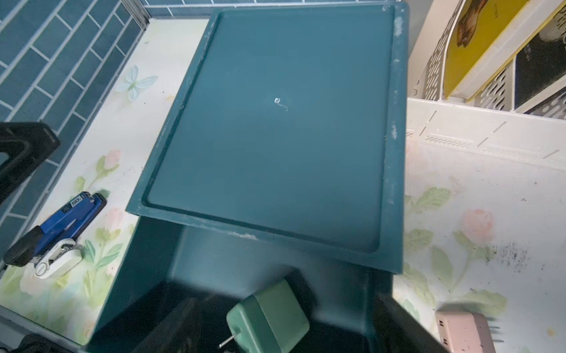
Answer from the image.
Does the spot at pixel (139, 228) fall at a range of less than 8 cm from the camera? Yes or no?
No
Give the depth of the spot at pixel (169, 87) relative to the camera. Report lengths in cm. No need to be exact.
Approximately 54 cm
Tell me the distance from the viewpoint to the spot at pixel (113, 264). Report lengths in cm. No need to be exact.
Approximately 40 cm
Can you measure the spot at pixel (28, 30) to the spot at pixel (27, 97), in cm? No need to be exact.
Approximately 12 cm
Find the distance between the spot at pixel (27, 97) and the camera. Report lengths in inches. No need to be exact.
Approximately 18 in
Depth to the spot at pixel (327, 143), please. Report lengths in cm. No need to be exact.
Approximately 16 cm
